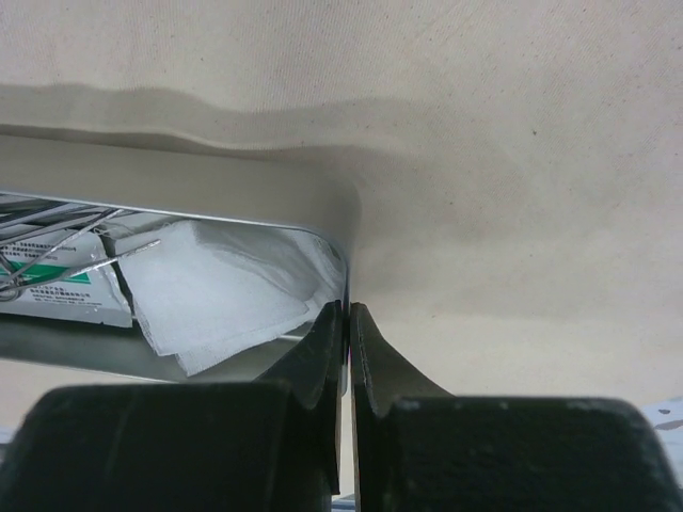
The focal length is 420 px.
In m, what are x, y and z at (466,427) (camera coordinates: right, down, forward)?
(0.009, 0.013, 0.032)

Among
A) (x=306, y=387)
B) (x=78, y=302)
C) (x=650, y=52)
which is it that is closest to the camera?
(x=306, y=387)

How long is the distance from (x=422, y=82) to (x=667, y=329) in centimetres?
17.1

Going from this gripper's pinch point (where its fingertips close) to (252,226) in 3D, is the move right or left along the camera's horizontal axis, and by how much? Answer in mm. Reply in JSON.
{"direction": "left", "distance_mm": 31}

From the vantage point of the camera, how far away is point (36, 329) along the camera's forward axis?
0.599 feet

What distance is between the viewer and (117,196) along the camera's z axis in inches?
4.52

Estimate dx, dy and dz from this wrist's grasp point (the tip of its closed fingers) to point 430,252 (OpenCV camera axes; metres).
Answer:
(0.033, -0.022, 0.015)

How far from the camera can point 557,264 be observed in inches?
6.55

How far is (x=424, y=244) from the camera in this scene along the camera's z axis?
0.162m

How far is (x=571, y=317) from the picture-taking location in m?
0.191

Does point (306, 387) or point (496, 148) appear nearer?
point (306, 387)

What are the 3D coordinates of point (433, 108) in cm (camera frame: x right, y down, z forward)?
(2.5, -4.5, 12.3)

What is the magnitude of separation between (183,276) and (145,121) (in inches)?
2.12

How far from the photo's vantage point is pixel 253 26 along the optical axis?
109mm

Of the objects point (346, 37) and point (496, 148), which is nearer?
point (346, 37)

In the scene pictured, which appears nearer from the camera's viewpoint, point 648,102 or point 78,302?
point 648,102

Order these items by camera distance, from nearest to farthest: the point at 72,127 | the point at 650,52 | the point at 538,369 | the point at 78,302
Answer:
the point at 650,52
the point at 72,127
the point at 78,302
the point at 538,369

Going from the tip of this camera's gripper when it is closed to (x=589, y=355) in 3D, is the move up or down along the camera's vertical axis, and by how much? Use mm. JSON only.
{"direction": "down", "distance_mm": 30}

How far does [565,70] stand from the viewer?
0.113 meters

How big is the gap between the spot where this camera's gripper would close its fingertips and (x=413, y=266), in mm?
38

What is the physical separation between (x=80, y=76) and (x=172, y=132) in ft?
0.093

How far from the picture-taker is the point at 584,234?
0.509 feet

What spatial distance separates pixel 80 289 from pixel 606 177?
19.9cm

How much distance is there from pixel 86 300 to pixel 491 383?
8.13 inches

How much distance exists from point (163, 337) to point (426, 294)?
10.9 centimetres

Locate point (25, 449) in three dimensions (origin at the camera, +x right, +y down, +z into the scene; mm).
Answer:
(-24, 14, 31)

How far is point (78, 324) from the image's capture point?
18.4cm
